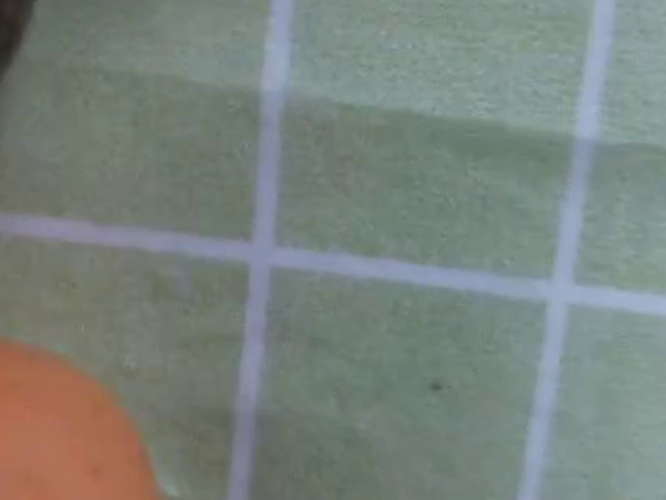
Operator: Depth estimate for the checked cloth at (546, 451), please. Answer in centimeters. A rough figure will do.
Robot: About 20 cm.
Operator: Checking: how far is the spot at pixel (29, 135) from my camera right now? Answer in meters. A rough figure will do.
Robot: About 0.20 m.
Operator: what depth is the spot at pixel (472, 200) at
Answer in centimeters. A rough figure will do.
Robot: About 19 cm.
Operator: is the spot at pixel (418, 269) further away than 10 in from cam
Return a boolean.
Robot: False
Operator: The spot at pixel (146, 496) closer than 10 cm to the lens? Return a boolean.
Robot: False
